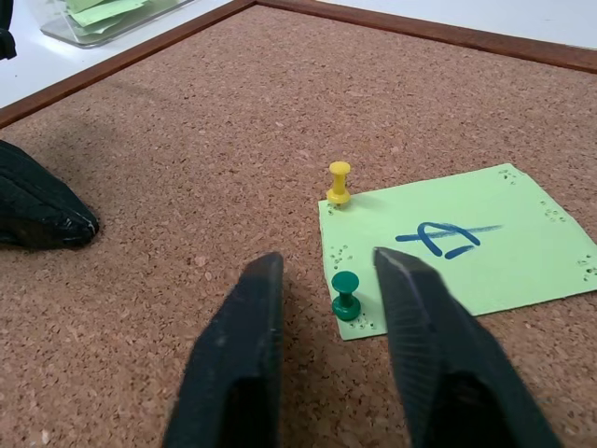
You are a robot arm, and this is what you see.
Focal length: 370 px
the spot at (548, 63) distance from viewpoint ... 17 centimetres.
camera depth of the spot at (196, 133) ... 17 centimetres.
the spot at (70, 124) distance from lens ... 19 centimetres.
